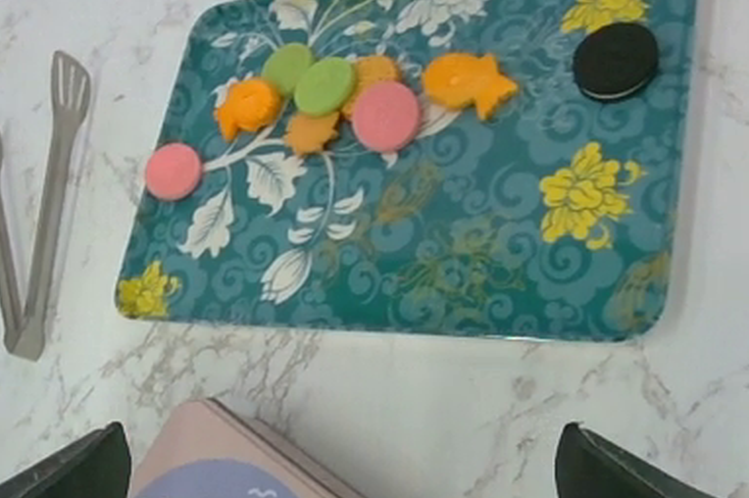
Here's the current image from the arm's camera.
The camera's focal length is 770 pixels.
[request] If a camera held a short fixed distance away must tile images to capture a whole object, which of the cookies or the teal tray at x=508, y=242 would need more tiles?
[reply] the teal tray
[request] Is the teal tray at x=508, y=242 closer to the image's right edge than to its left edge?
[reply] yes
